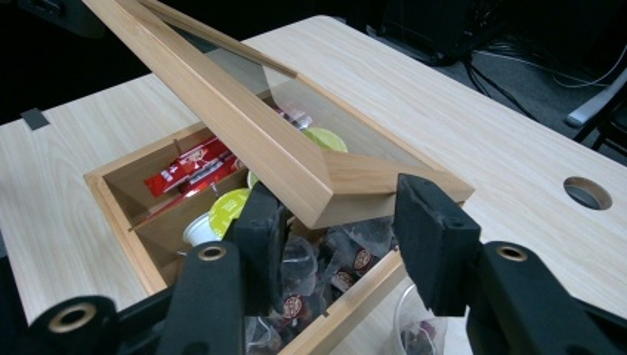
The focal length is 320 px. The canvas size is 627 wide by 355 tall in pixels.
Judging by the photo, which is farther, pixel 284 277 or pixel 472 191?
pixel 472 191

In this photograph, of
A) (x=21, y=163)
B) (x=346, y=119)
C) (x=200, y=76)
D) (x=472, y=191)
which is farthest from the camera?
(x=21, y=163)

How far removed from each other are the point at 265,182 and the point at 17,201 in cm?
39.2

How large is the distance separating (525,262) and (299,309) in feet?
0.597

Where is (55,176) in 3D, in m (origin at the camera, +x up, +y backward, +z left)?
(0.000, -0.362, 0.293)

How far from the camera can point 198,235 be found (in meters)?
0.261

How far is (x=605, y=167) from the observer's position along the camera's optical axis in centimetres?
40.4

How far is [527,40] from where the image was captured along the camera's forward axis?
1.920m

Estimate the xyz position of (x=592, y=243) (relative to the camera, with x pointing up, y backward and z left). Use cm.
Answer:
(-6.9, -33.1, -28.9)

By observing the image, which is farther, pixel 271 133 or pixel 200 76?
pixel 200 76

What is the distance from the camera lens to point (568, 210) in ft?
1.171

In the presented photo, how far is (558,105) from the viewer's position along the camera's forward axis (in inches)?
61.41

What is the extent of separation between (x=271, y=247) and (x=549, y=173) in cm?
43.9

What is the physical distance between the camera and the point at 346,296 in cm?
21.0

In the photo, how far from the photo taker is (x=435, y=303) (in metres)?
0.075

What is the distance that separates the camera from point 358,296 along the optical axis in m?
0.210

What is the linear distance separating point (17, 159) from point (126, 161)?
8.30 inches
